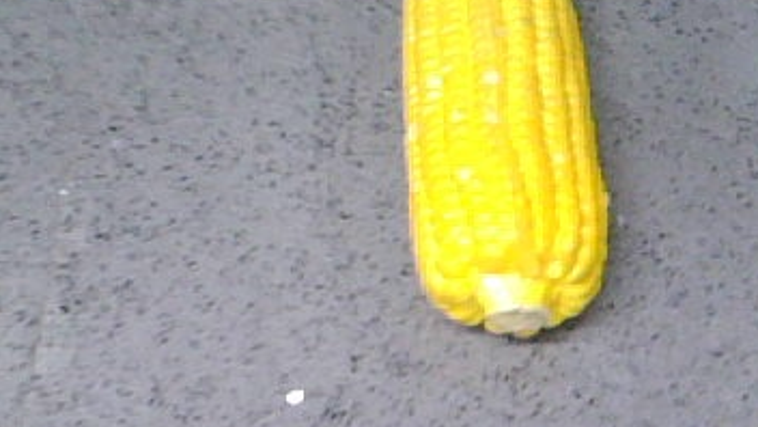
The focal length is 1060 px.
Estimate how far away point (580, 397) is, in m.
0.287
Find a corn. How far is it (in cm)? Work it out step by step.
Pixel: (507, 177)
Edge pixels: (405, 105), (588, 94)
Size in pixels = sqrt((588 - 405)^2 + (105 - 94)^2) = 183 px
Actual size ≈ 4.8 cm
Distance from the camera = focal length * actual size / size in pixels = 1060 * 4.8 / 183 = 27.8 cm
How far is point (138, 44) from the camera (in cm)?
33.8
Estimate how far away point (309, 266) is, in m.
0.305
